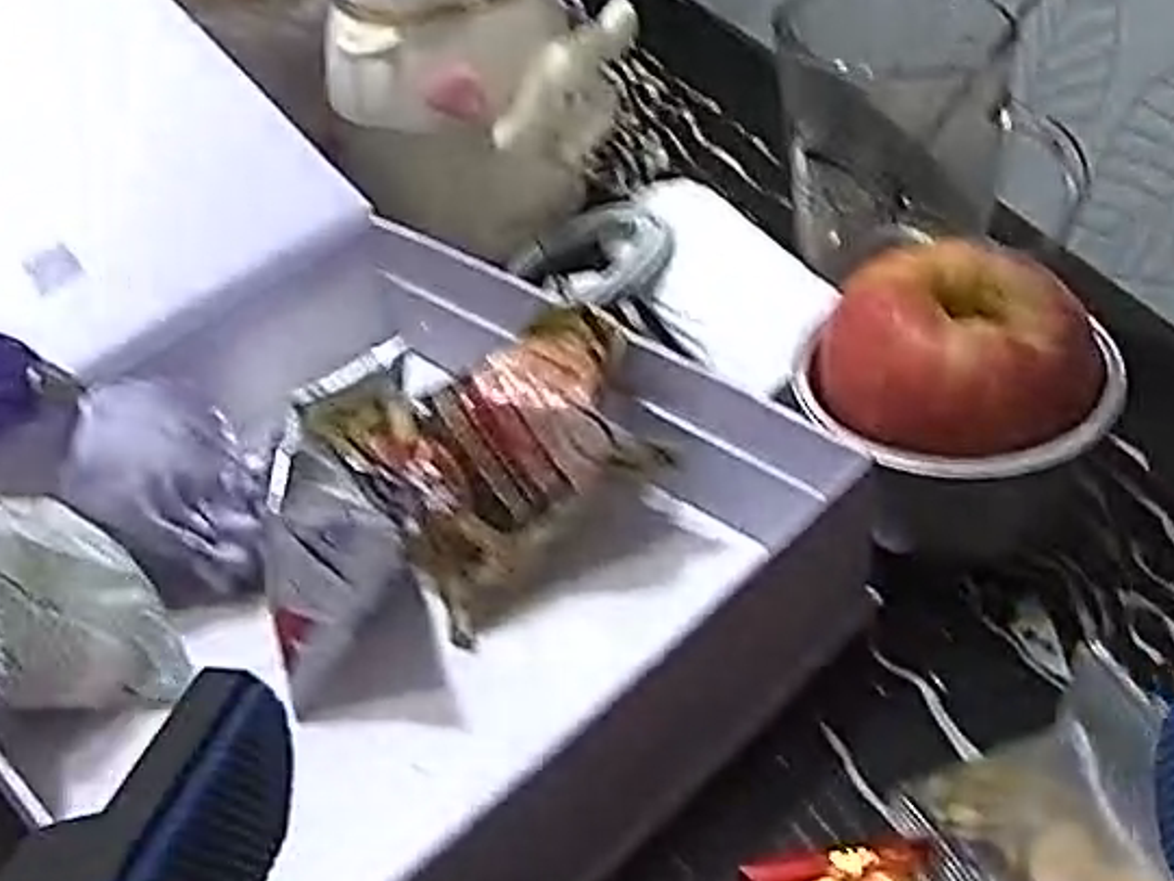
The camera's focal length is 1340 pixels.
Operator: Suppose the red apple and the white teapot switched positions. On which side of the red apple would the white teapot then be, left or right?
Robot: right
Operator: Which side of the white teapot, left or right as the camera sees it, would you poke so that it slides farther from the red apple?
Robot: right
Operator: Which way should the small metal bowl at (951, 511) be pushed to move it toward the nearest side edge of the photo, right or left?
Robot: right
